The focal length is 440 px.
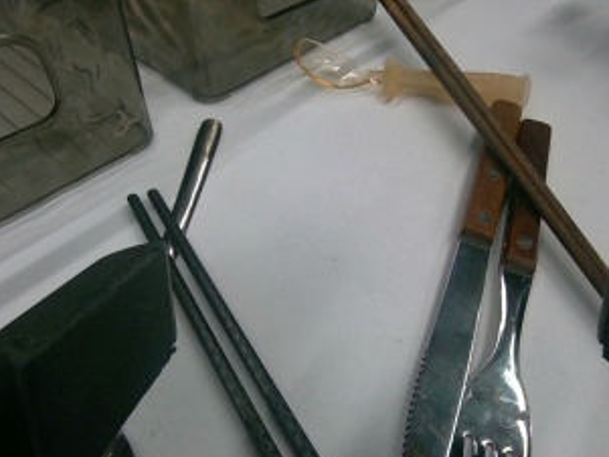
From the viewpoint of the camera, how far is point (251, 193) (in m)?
0.189

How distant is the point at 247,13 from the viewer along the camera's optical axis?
206 mm

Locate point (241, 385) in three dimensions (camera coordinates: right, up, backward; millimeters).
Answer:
(-19, -48, -138)

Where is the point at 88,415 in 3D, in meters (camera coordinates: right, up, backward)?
(-0.030, -0.026, -0.064)

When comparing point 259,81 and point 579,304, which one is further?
point 259,81

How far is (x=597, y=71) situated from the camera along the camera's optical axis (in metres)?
0.274

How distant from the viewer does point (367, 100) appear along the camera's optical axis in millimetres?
235

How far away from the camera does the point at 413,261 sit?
170 millimetres

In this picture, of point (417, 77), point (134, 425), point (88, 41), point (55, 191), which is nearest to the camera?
point (134, 425)

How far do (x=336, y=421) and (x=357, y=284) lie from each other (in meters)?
0.050

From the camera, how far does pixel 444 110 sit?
0.234 m

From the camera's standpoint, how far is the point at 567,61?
278 millimetres

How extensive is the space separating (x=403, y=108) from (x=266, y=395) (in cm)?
16.4

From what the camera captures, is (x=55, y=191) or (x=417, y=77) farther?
(x=417, y=77)

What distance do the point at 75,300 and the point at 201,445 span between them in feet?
0.261

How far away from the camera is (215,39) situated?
20.2 cm

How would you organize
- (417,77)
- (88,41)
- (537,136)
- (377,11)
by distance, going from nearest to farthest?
(88,41)
(537,136)
(417,77)
(377,11)

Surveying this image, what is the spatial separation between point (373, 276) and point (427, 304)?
0.023 meters

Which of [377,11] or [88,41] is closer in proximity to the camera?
[88,41]

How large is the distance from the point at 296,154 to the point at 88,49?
8.9 centimetres

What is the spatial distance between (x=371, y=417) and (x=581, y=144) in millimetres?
189

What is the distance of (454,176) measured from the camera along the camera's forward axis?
20.2cm

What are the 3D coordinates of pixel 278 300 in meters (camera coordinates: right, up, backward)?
(-0.009, -0.025, -0.157)
